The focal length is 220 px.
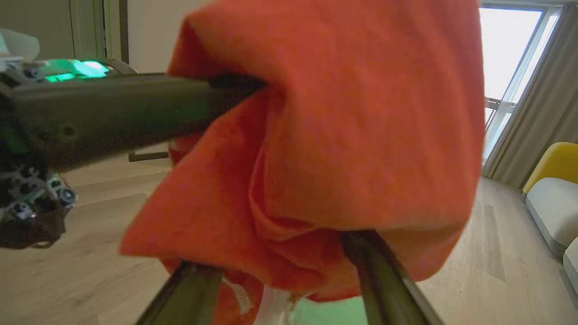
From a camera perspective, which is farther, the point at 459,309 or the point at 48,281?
the point at 459,309

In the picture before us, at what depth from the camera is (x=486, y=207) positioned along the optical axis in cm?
172.7

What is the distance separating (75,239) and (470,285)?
1476mm

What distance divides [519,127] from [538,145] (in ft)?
0.909

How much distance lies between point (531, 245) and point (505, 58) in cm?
255.5

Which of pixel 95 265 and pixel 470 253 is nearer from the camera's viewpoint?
pixel 95 265

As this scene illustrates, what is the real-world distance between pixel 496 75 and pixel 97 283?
13.403 ft

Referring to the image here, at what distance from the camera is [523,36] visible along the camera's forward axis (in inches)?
97.93

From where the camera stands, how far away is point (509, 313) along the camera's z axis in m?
0.776

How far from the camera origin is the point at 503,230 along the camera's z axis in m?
1.411

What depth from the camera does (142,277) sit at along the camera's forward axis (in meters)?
0.647

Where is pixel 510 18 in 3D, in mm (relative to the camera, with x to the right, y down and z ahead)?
(2664, -1738, 2519)

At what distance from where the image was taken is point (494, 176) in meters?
2.771

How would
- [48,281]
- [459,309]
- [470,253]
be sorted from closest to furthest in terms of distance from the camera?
[48,281], [459,309], [470,253]

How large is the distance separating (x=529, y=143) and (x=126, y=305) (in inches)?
151.93

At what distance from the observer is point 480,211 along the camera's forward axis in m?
1.649

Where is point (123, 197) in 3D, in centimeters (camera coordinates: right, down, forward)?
(-72.8, 15.3, 97.4)

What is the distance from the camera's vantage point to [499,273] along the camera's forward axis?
0.984m

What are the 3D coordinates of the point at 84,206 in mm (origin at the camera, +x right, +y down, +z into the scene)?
(-814, 174, 869)

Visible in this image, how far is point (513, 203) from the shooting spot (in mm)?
1965

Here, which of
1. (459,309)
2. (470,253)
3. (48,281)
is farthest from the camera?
(470,253)

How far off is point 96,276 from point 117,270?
0.051 m
